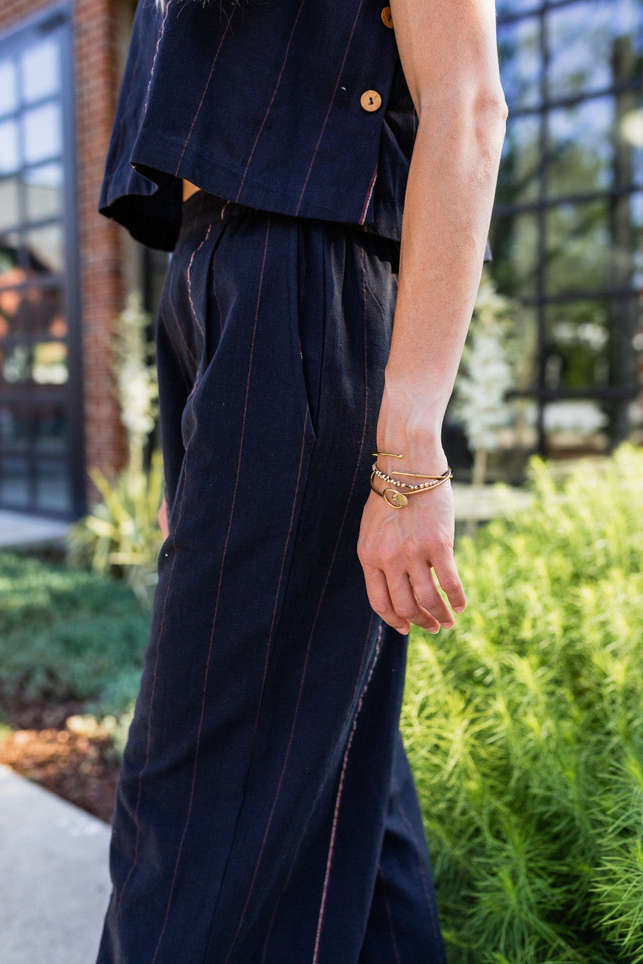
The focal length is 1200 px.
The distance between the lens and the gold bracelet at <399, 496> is 95.6 cm.
